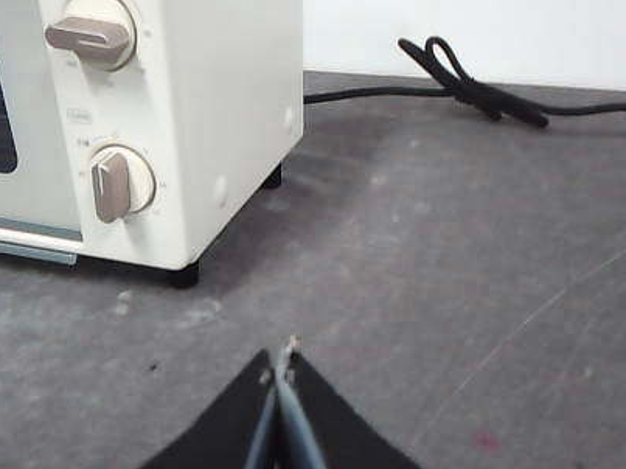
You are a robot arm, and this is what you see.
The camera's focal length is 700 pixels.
Query: Can you tell if the surface at (156, 309) is closer to the camera than the surface at (375, 72)? Yes or no?
Result: Yes
Query: Give the depth of the surface at (10, 325) relative to the camera.
Result: 14.6 inches
Query: Camera distance of the surface at (283, 354)?
Result: 12.3 inches
Query: How far from the surface at (10, 325) is the surface at (283, 354)?
Result: 6.3 inches
Query: Measure how far the surface at (483, 207) and the surface at (424, 38) are from each other.
Result: 12.6 inches
Query: Say whether the surface at (483, 207) sits closer to the lens than the surface at (424, 38) does. Yes or no?
Result: Yes
